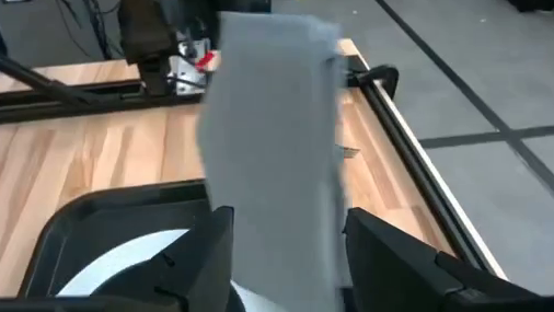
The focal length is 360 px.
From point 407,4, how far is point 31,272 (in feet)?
10.811

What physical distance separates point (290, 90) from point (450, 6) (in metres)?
3.390

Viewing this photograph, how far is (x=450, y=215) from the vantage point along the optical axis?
0.441 metres

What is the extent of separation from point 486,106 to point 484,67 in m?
0.447

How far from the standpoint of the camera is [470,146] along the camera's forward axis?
5.833 feet

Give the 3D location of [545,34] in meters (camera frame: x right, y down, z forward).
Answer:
(1.909, -0.862, 2.615)

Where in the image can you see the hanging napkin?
(276, 124)

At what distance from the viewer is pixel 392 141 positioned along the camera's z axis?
557mm

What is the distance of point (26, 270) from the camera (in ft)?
1.244

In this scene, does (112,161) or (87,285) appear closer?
(87,285)

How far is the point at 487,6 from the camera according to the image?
2986 millimetres

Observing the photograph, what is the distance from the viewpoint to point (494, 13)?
287.7 cm

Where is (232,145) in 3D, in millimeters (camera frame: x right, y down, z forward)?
(-26, -6, 205)

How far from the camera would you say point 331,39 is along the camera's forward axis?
0.500 feet

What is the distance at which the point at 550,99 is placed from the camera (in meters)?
2.055

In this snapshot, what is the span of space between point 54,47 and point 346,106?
223.7 cm

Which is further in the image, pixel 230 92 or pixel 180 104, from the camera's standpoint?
pixel 180 104

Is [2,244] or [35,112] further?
[35,112]
